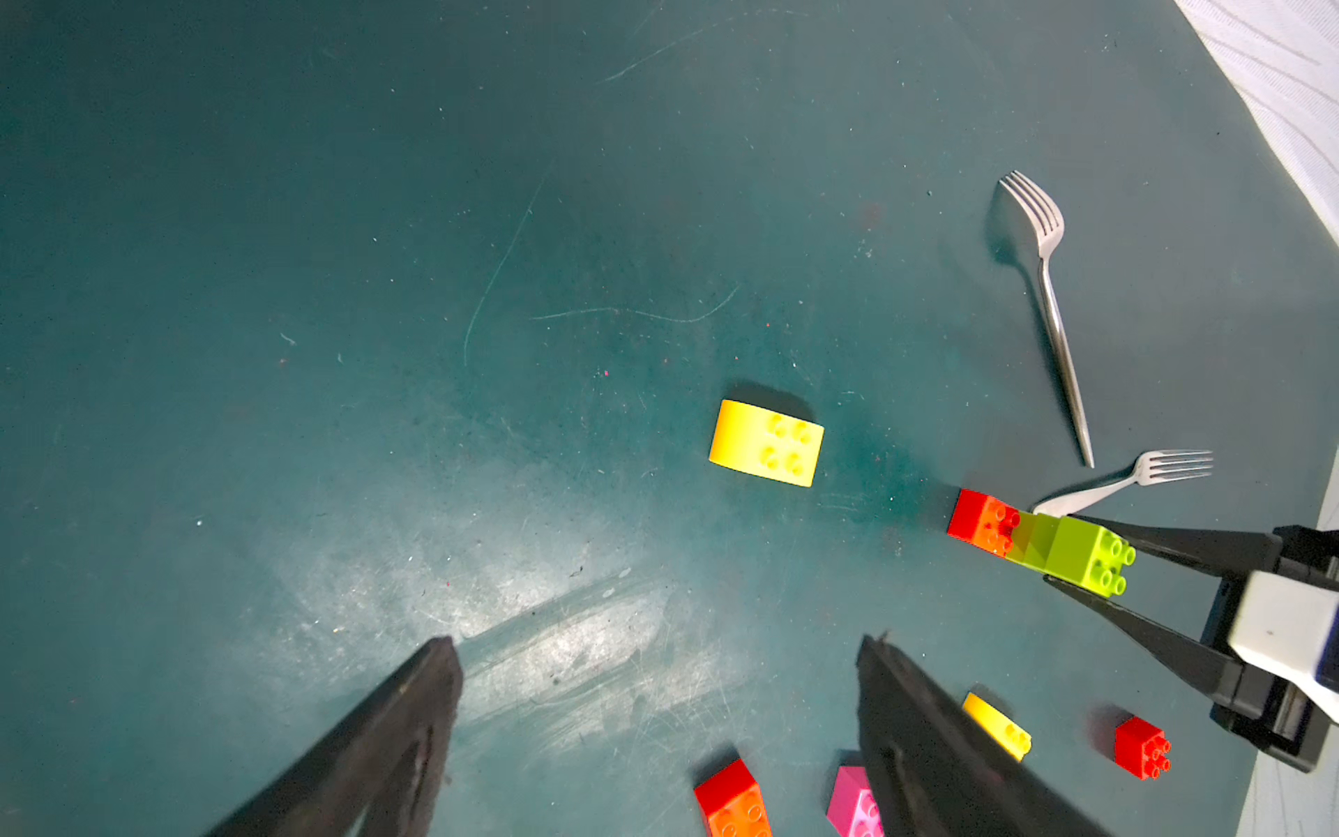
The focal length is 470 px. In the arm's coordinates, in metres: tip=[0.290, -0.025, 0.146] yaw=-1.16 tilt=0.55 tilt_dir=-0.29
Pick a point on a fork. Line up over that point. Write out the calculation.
Fork: at (1044, 290)
Spot straight below the gripper: (555, 502)
Error right in the image ≈ 0.342 m
Error up in the image ≈ 0.112 m
Image right, in the arm's axes = (cos(yaw), sin(yaw)) = (cos(-1.16), sin(-1.16)) = (0.399, -0.917)
Image up, in the arm's axes = (-sin(yaw), cos(yaw)) = (0.917, 0.399)
Move = error right * image right + error up * image up = 0.342 * (0.399, -0.917) + 0.112 * (0.917, 0.399) = (0.239, -0.269) m
Goal = tip + move = (0.290, -0.025) + (0.239, -0.269) = (0.529, -0.294) m
Length of the move = sqrt(0.239^2 + (-0.269)^2) = 0.360 m
Lined up before the move (within 0.02 m)? 0.360 >= 0.02, so no
